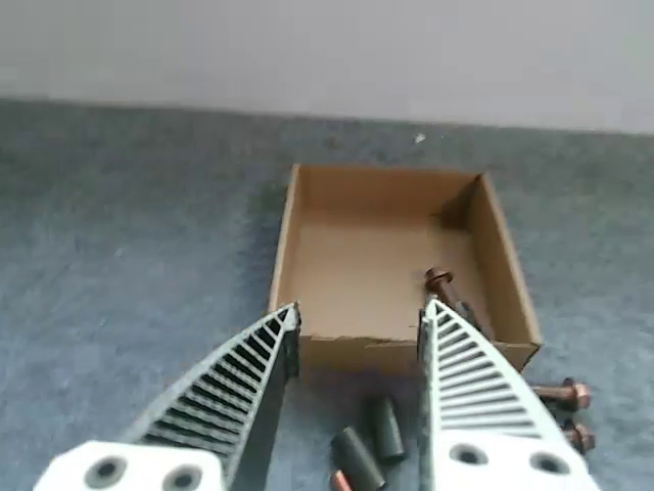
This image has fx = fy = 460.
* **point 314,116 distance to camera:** 19.5in
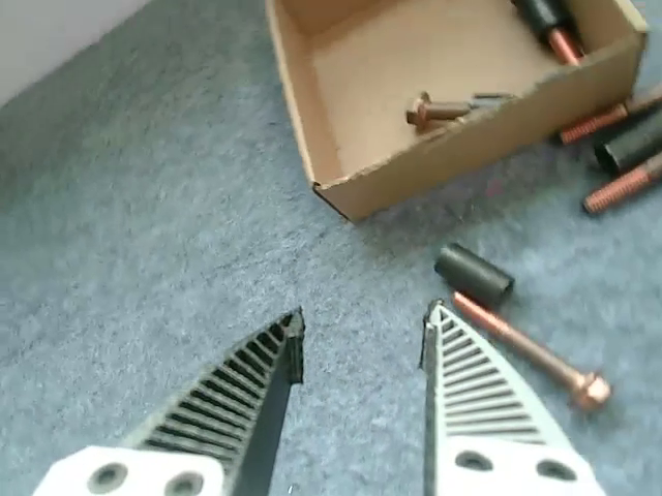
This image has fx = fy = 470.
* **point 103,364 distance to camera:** 12.9in
